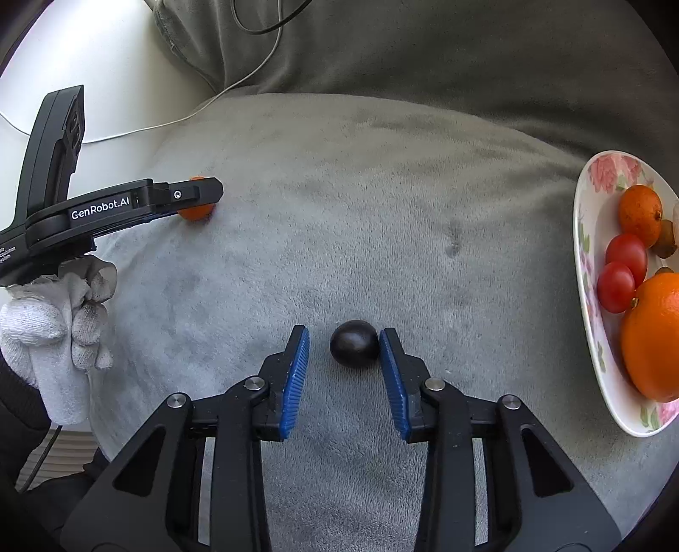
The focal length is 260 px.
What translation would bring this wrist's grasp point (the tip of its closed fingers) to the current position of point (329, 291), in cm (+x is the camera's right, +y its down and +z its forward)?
(-0.8, -2.4, 1.4)

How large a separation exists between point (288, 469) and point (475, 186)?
0.647ft

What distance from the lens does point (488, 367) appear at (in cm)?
10.7

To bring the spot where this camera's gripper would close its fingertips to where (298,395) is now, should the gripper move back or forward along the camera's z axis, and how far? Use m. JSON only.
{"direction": "back", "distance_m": 0.042}

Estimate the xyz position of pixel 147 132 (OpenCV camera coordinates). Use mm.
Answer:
(-272, -189, 254)

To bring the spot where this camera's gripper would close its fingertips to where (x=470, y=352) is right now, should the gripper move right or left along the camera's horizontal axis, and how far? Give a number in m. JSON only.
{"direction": "right", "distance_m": 0.062}

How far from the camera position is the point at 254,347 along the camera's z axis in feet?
0.472

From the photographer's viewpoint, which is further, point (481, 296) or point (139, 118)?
point (139, 118)

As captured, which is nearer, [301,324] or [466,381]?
[466,381]

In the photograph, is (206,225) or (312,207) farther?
(206,225)

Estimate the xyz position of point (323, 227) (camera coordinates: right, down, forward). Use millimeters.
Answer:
(-11, -25, 158)

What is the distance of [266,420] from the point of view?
6.4 centimetres

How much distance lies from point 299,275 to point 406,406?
10.1 centimetres

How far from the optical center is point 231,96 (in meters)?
0.264

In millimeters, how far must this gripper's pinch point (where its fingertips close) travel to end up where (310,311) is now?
25

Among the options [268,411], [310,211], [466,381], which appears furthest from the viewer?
[310,211]

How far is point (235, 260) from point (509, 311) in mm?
171

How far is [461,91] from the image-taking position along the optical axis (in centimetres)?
16.8

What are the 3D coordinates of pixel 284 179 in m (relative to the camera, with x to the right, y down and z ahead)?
(-0.041, -0.064, 0.180)

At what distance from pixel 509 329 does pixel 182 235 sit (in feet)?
0.803

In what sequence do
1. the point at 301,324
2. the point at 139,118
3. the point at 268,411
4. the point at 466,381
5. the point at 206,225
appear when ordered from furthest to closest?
the point at 139,118
the point at 206,225
the point at 301,324
the point at 466,381
the point at 268,411

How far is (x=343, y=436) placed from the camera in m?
0.113

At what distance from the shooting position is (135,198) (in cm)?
10.3

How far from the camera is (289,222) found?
16.6cm

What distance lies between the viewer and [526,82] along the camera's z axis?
122 mm

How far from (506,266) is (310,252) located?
113mm

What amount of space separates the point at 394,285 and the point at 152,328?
189 millimetres
